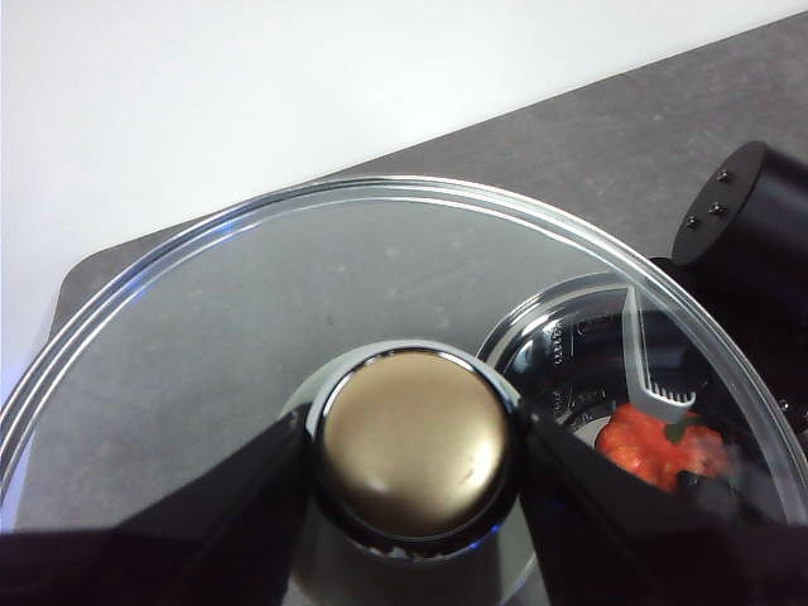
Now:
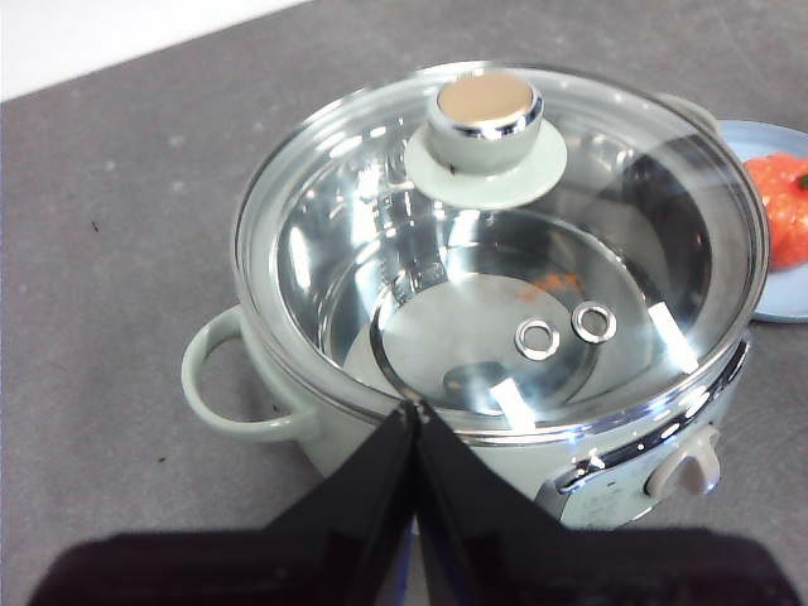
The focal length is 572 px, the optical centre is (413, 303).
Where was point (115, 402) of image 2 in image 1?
hidden
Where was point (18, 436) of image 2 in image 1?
hidden
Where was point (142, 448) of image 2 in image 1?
hidden
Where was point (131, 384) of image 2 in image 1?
hidden
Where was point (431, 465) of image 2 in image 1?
on the gripper
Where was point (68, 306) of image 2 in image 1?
hidden
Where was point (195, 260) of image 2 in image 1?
hidden
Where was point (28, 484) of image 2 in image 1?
hidden
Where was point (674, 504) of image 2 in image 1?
out of view
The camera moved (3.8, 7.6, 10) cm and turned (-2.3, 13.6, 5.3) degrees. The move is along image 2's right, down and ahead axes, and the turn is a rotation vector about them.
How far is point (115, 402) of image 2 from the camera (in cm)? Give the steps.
In image 1: hidden, so can't triangulate
Estimated depth ≈ 38.6 cm
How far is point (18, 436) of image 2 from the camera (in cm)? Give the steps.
In image 1: hidden, so can't triangulate
Estimated depth ≈ 37.7 cm
